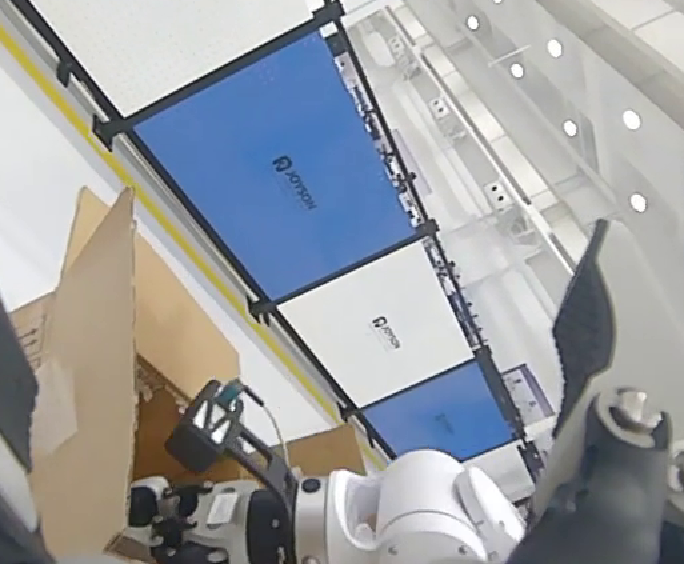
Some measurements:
How far off is the box at (99,316) from whoever took this picture?
(1) 0.2 metres
(2) 0.4 metres
(3) 0.3 metres
(4) 0.1 metres
Answer: (2)
What's the depth to the spot at pixel (100,111)?
(1) 2.7 metres
(2) 1.7 metres
Answer: (1)
What depth would a depth sensor at the camera report for the spot at pixel (76,68)?
(1) 1.6 metres
(2) 3.8 metres
(3) 2.5 metres
Answer: (3)
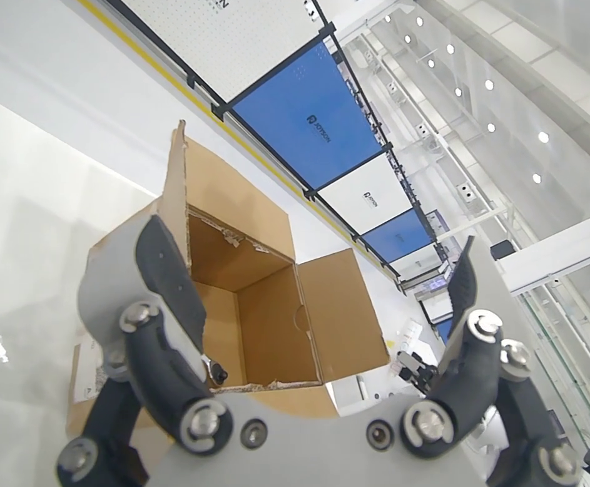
How far off is the spot at pixel (566,77) from whoever took this picture?
(1) 3.9 metres
(2) 16.1 metres
(3) 6.3 metres
(4) 10.0 metres
Answer: (1)
What's the depth to the spot at pixel (508,231)?
(1) 6.0 metres
(2) 10.9 metres
Answer: (1)
What depth would a depth sensor at the camera report for the spot at pixel (55,200)?
(1) 1.8 metres
(2) 0.4 metres
(3) 0.9 metres
Answer: (2)
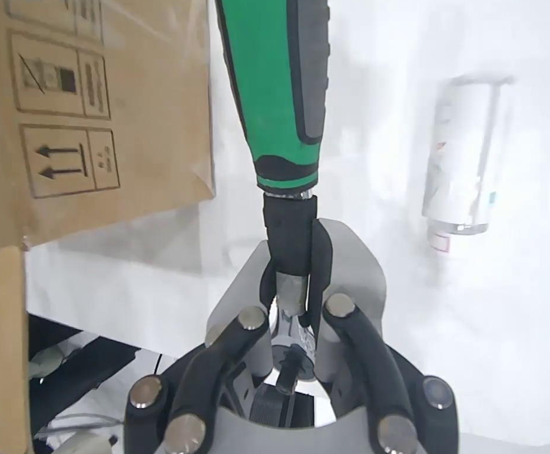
How far off is the spot at pixel (361,278) from whoever took this picture?
Answer: 0.1 metres
What's the depth to the spot at pixel (520,355)?
Answer: 0.2 metres
What depth would a depth sensor at the camera report for the spot at pixel (106,205)?
(1) 0.2 metres
(2) 0.4 metres
(3) 0.9 metres
Answer: (1)
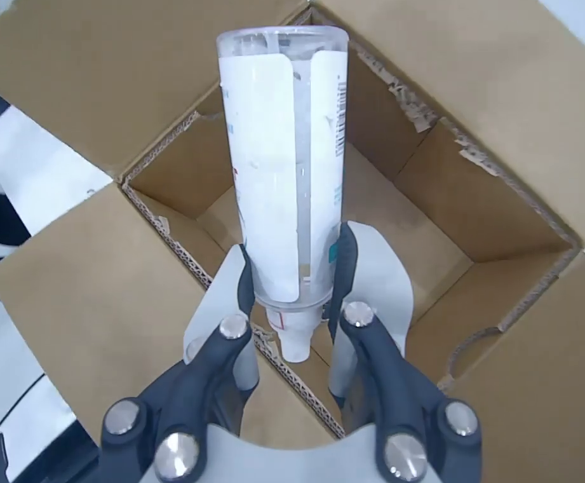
How far off is the bottle at (282,164) from whoever took this picture?
(1) 0.2 metres
(2) 0.1 metres
Answer: (2)
What's the depth to the spot at pixel (253,236)?
Answer: 0.1 metres
What depth would a depth sensor at the camera report for the spot at pixel (396,316)?
(1) 0.7 metres
(2) 0.2 metres
(3) 0.1 metres
(4) 0.3 metres
Answer: (3)
